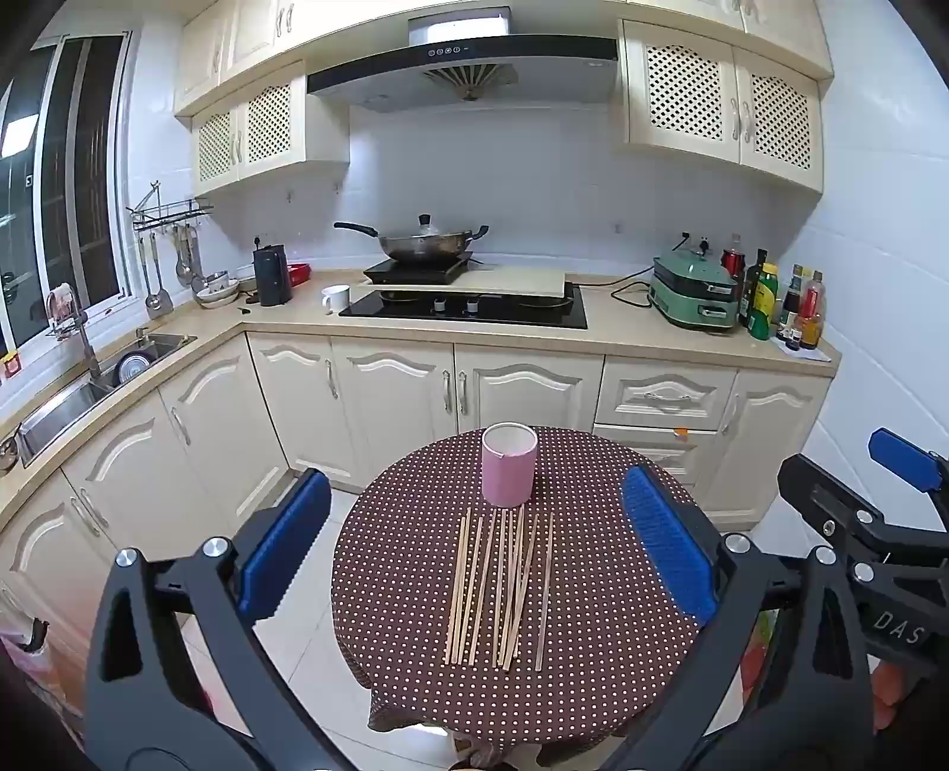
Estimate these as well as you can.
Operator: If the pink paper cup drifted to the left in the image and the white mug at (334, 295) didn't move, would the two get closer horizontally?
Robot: yes
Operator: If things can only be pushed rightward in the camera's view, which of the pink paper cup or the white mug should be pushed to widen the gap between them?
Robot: the pink paper cup
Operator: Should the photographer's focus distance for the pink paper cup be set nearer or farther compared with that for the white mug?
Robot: nearer
